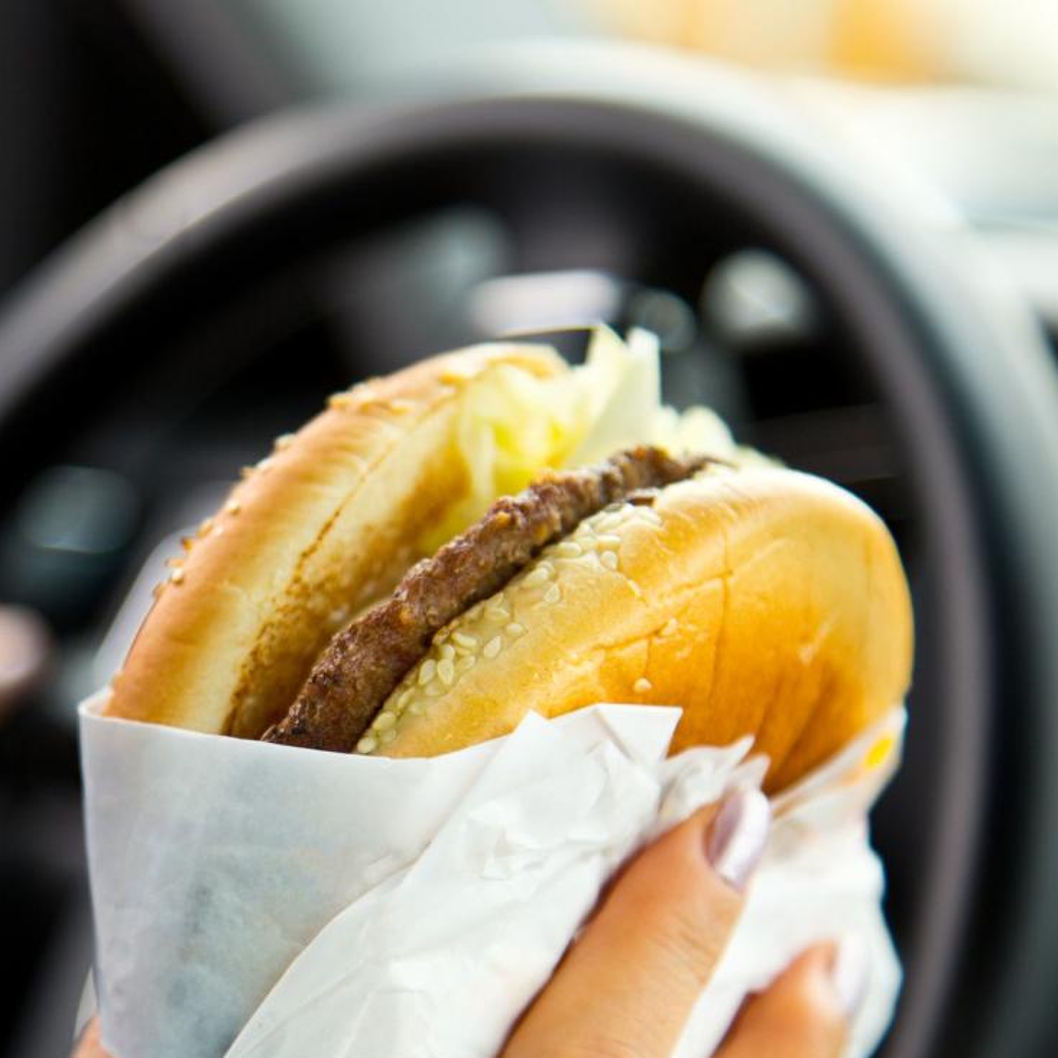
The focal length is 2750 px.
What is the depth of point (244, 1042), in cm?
38.6
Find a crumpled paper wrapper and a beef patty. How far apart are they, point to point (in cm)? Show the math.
Crumpled paper wrapper: at (403, 947), depth ~ 37.7 cm
Beef patty: at (456, 591), depth ~ 38.1 cm
Gap across the image ~ 4.9 cm
Depth gap = 38.1 - 37.7 = 0.4 cm
Distance = sqrt(gap across the image**2 + depth gap**2) = sqrt(4.9**2 + 0.4**2) = 4.9 cm
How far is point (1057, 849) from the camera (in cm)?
44.0
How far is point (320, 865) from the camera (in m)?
0.379
